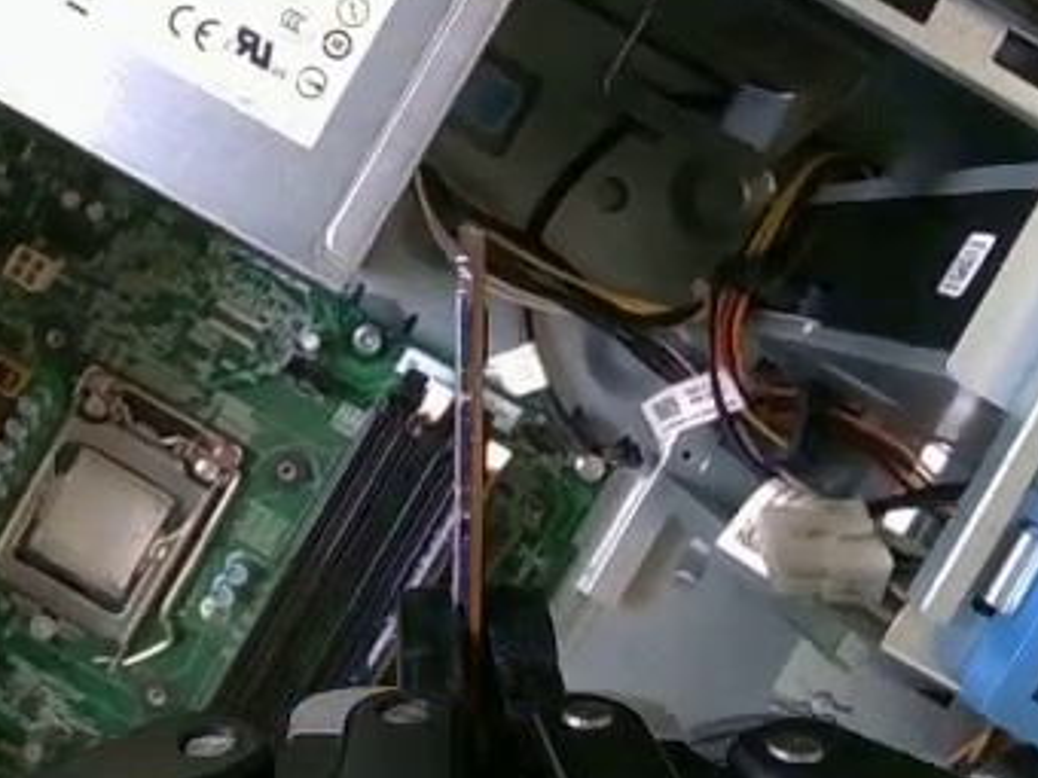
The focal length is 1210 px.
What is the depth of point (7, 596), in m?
0.34
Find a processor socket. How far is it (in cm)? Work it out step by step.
Location: (111, 526)
Edges: (60, 618), (171, 411)
Size in pixels = √((171 - 60)² + (618 - 411)²) = 235 px
True size ≈ 6.7 cm
Depth = focal length × true size / size in pixels = 1210 × 6.7 / 235 = 34.5 cm
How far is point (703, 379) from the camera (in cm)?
31.4
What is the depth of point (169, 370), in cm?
34.2
